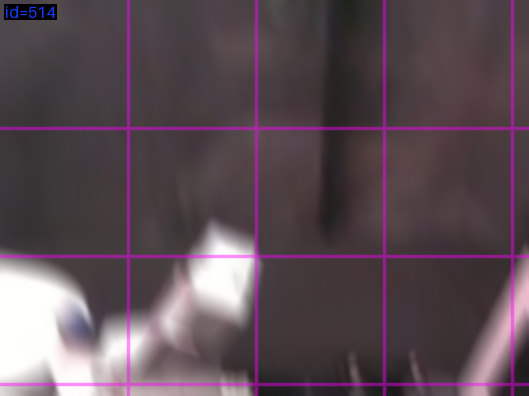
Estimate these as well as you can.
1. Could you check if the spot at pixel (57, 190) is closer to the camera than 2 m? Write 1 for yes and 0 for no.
1
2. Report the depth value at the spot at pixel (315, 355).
In camera coordinates, the spot at pixel (315, 355) has a depth of 0.698 m.
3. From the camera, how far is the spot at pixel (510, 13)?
From the lens, the spot at pixel (510, 13) is about 0.775 m away.
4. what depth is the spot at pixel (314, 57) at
The distance from the camera to the spot at pixel (314, 57) is 0.792 m.
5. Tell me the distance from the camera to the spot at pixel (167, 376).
Relative to the camera, the spot at pixel (167, 376) sits at a depth of 0.441 m.
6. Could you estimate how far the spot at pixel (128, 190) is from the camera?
The picture puts the spot at pixel (128, 190) at a depth of 0.844 m.
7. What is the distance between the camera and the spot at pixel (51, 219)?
The picture puts the spot at pixel (51, 219) at a depth of 0.852 m.
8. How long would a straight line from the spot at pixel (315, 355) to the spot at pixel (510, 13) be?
A string stretched from the spot at pixel (315, 355) to the spot at pixel (510, 13) would measure 0.412 m.
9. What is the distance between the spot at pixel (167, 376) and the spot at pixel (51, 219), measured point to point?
In the real scene, the spot at pixel (167, 376) and the spot at pixel (51, 219) are separated by 0.452 m, point to point.
